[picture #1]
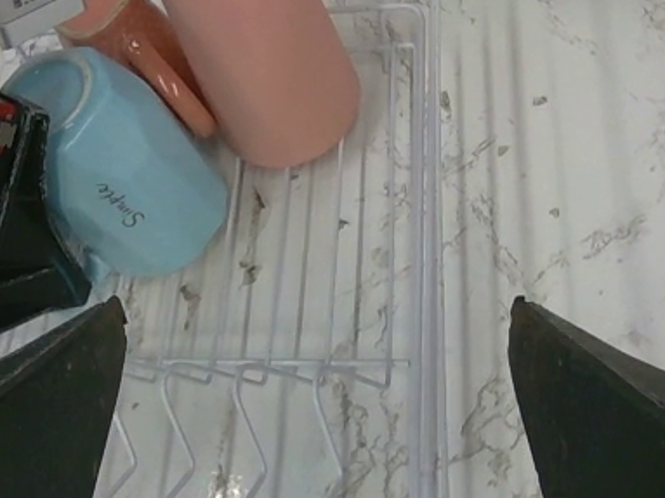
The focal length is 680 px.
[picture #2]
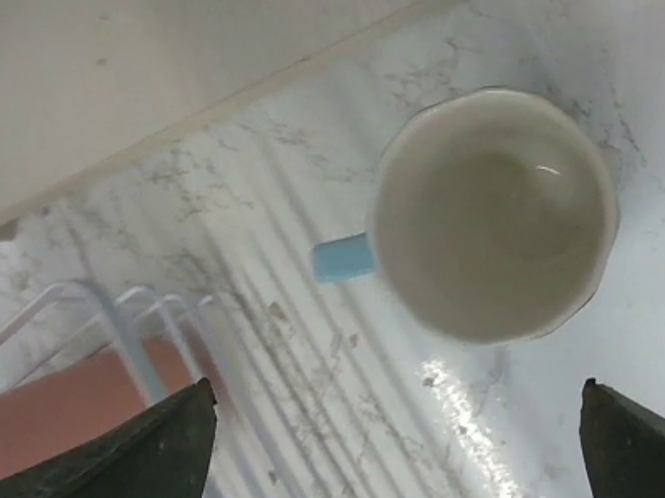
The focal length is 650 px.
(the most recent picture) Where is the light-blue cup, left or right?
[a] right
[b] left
a
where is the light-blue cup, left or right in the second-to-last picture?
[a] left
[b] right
a
